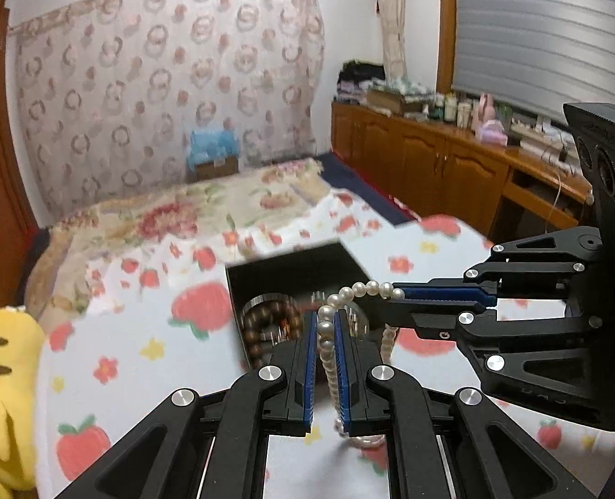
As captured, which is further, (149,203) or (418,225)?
(149,203)

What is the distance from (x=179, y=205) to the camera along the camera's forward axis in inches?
44.14

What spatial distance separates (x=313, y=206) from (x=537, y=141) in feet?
4.304

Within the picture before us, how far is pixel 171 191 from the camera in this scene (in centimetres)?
122.6

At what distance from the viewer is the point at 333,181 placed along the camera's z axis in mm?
1254

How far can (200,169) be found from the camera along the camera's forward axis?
1.717 meters

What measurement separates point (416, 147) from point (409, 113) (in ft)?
0.789

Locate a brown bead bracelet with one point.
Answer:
[271,321]

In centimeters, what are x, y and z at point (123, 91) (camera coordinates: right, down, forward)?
(-123.3, -103.0, 134.6)

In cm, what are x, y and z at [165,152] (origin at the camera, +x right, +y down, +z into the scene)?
(-101.3, -68.0, 173.7)

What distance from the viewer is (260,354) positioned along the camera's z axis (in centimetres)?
24.0

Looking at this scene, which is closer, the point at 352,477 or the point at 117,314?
the point at 352,477

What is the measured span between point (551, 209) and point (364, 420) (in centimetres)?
128.6

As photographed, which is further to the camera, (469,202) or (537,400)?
(469,202)

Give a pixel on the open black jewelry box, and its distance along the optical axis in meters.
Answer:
(294, 266), 0.304 meters

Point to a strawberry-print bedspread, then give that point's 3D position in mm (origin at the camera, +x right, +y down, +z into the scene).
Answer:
(143,349), at (-181, 108, 256)

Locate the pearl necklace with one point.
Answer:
(326, 326)

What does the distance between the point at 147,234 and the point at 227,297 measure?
32.63 inches

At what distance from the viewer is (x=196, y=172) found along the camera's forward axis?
67.50 inches

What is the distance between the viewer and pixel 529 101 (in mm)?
1081

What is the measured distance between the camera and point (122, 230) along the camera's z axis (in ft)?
3.204
